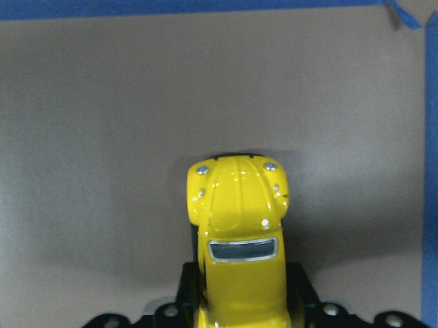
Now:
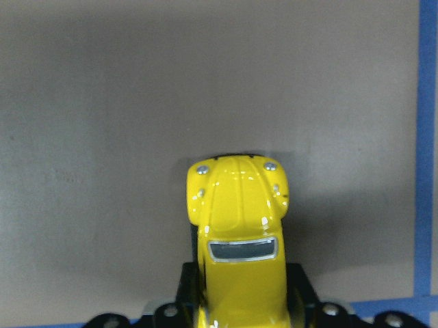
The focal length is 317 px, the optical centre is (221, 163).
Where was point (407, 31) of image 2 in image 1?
[415, 171]
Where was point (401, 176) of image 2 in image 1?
[409, 302]
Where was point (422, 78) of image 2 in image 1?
[429, 213]
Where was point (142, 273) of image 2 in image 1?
out of view
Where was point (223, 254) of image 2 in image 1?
moved
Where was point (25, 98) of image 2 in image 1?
[55, 243]
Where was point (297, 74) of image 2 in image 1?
[311, 214]
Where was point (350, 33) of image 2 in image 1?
[361, 175]
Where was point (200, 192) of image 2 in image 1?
moved
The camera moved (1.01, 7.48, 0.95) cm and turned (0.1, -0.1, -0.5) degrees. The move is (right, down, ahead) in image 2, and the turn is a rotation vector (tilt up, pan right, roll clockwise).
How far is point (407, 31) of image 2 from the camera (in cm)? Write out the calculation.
Match in image 1: (415, 171)
Lens distortion: small
With the camera's turn undone = (415, 171) rotated by (-0.1, 0.1, 0.5) degrees = (416, 173)
Parallax in y = 173 - 31 = 142 px
Pixels from centre = 173 - 163 = 10 px
Depth = (focal length * move down - pixels from centre * move ahead) / parallax = (317 * 7.48 - 10 * 0.95) / 142 = (2371.16 - 9.5) / 142 = 2361.66 / 142 = 16.6 cm
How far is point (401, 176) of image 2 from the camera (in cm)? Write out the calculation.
Match in image 1: (409, 302)
Lens distortion: small
With the camera's turn undone = (409, 302) rotated by (-0.1, 0.1, 0.5) degrees = (409, 304)
Parallax in y = 304 - 176 = 128 px
Pixels from centre = 304 - 163 = 141 px
Depth = (focal length * move down - pixels from centre * move ahead) / parallax = (317 * 7.48 - 141 * 0.95) / 128 = (2371.16 - 133.95) / 128 = 2237.21 / 128 = 17.5 cm
